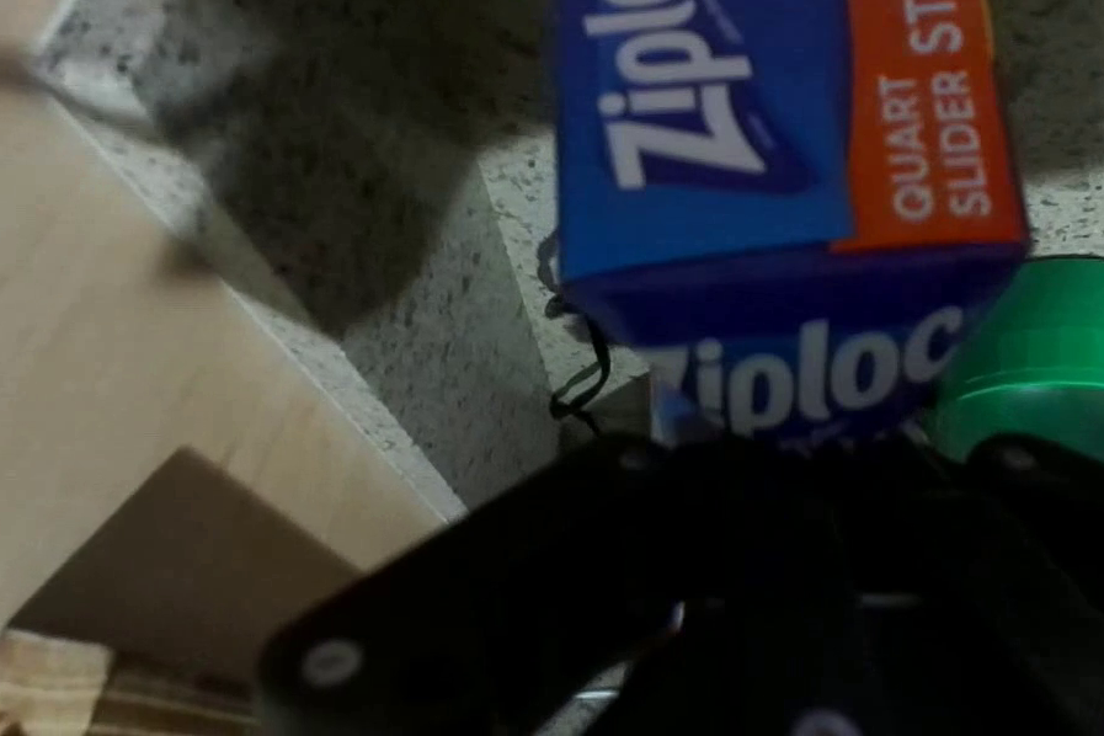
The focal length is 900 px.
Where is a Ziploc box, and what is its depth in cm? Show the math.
Location: (798, 235)
Edges: (559, 149), (1006, 141)
Span in pixels = √((1006 - 559)² + (149 - 141)²) = 447 px
Actual span ≈ 4.7 cm
Depth = focal length × actual span / span in pixels = 900 × 4.7 / 447 = 9.5 cm
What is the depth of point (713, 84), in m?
0.099
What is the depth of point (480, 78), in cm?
29.0
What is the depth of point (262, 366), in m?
0.244
